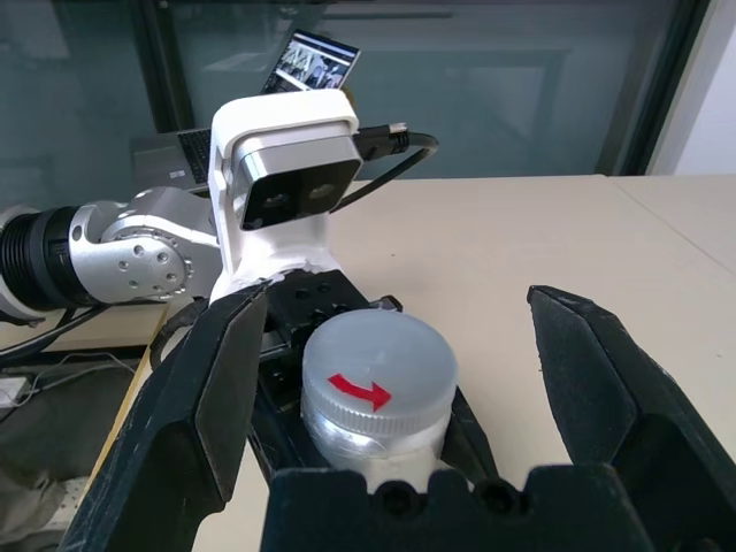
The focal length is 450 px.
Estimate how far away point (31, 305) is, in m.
0.247
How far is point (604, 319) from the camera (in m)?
0.097
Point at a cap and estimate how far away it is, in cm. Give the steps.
Pixel: (377, 373)
Opposite edges: (303, 372), (455, 372)
Size in the image = 455 − 303 = 152 px
Actual size ≈ 4.4 cm
Depth = focal length × actual size / size in the image = 450 × 4.4 / 152 = 13.0 cm
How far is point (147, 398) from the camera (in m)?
0.079
